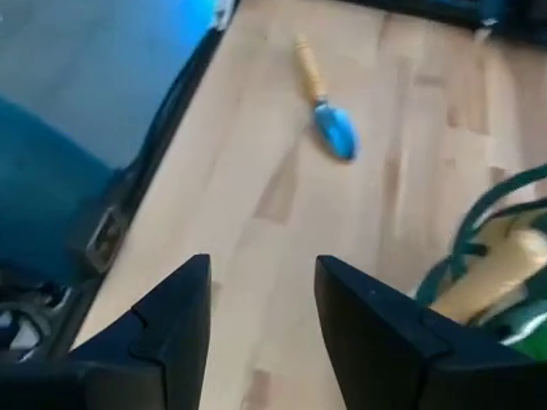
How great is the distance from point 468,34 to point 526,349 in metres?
0.465

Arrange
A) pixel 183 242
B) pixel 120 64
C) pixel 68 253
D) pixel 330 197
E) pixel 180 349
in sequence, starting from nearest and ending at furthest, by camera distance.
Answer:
pixel 180 349, pixel 68 253, pixel 183 242, pixel 330 197, pixel 120 64

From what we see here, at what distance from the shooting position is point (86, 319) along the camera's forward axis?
1.075 feet

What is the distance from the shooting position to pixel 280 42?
0.521 meters

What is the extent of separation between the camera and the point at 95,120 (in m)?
1.401

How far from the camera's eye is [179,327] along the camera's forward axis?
6.6 cm

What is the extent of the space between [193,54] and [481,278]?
403 millimetres

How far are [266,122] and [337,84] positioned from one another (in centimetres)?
10.3

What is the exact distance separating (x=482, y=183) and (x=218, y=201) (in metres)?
0.265

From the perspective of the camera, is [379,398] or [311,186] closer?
[379,398]

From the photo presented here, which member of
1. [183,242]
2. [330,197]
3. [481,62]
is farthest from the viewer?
[481,62]

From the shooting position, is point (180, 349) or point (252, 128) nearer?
point (180, 349)

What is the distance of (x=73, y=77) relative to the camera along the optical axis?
149.5 centimetres

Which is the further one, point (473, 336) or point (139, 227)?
point (139, 227)

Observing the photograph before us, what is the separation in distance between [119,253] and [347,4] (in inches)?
17.55

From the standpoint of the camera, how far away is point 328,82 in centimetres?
49.5

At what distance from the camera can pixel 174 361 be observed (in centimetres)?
6.2

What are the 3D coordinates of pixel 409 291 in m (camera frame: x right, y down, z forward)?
(0.114, 0.074, 0.375)

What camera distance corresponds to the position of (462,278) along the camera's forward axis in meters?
0.243

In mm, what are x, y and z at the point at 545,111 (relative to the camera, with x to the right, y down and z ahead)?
(306, -106, 509)

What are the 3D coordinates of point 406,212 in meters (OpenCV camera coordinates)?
(0.125, 0.007, 0.417)

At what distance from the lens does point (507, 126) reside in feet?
1.610

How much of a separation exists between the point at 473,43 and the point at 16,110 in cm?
65.4
